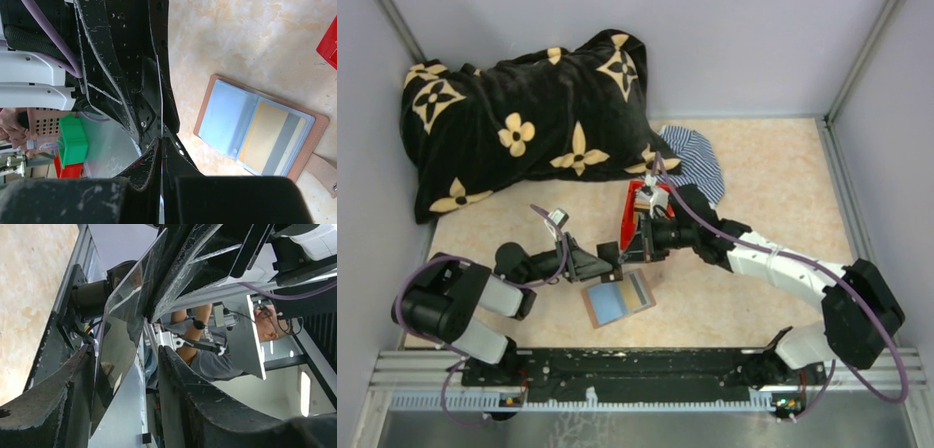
Gripper pointing at the thin dark glossy card at column 124, row 326 with under 3 centimeters of offset from its axis?
Answer: yes
